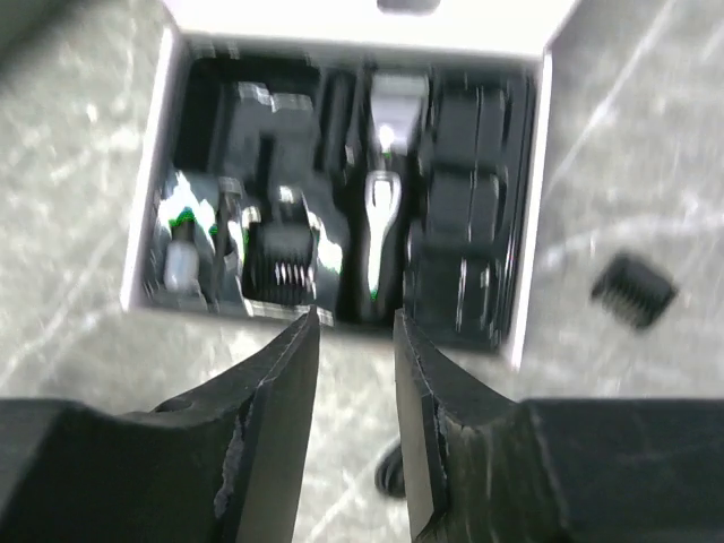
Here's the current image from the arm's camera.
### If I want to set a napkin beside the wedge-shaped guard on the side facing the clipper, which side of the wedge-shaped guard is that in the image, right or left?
left

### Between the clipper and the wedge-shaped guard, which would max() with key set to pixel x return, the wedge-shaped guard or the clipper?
the wedge-shaped guard

